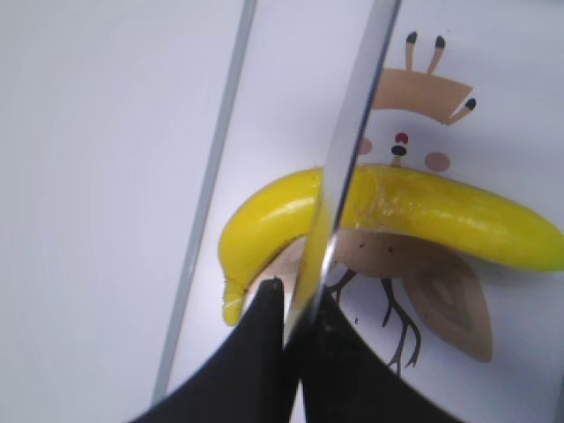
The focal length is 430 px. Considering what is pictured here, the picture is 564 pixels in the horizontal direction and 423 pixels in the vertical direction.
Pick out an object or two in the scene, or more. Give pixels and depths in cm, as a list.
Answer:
- banana (441, 207): 21.3 cm

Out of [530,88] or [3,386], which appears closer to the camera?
[530,88]

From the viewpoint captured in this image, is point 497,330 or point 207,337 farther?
point 207,337

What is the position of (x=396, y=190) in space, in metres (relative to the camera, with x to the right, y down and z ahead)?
(0.056, -0.004, 0.217)

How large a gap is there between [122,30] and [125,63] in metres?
0.022

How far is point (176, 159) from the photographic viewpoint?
27.6cm

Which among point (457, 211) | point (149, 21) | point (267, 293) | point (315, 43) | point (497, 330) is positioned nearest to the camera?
point (267, 293)

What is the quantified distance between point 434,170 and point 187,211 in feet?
0.496

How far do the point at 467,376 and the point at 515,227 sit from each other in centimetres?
8.8

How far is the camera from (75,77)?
292mm

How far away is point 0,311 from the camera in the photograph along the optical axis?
0.299m

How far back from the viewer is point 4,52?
30.3 centimetres

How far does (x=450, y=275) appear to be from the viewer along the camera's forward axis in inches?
9.42

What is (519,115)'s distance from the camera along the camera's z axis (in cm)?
23.8

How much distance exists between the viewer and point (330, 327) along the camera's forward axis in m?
0.091

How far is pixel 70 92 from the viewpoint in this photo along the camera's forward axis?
0.959ft

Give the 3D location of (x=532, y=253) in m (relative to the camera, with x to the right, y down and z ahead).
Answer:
(0.118, 0.026, 0.207)

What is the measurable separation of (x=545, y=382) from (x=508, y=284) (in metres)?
0.054
